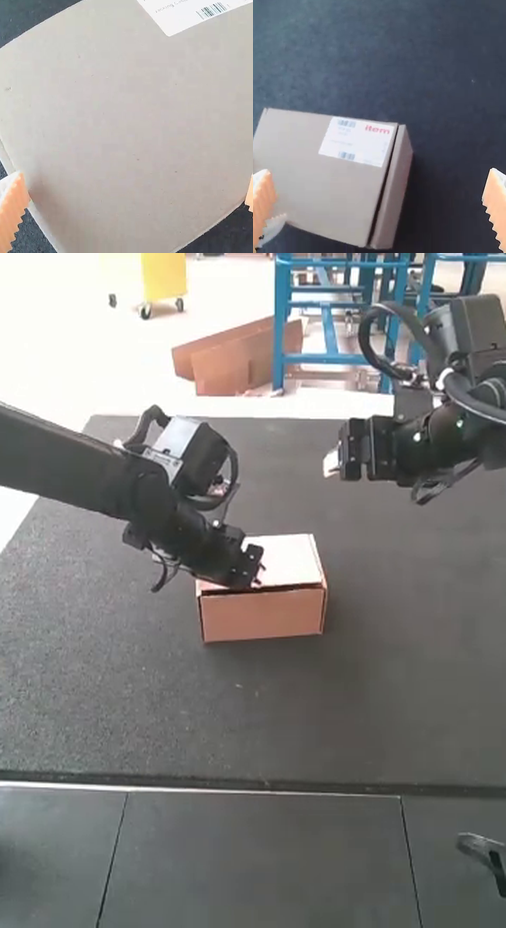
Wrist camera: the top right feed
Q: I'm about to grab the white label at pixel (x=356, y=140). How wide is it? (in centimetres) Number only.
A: 4.4
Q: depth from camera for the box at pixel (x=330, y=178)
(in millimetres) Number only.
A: 283
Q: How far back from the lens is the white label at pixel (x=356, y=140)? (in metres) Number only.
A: 0.293
